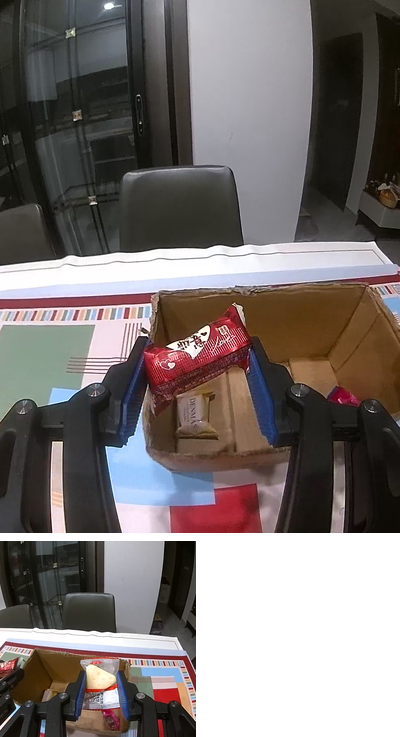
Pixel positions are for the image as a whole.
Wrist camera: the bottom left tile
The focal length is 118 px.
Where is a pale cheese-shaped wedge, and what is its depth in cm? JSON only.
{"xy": [99, 676], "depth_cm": 11.1}
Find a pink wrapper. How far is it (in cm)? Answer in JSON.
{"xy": [111, 718], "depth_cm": 23.3}
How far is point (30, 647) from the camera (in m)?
0.49
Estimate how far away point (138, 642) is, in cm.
51.7
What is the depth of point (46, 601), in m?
1.41
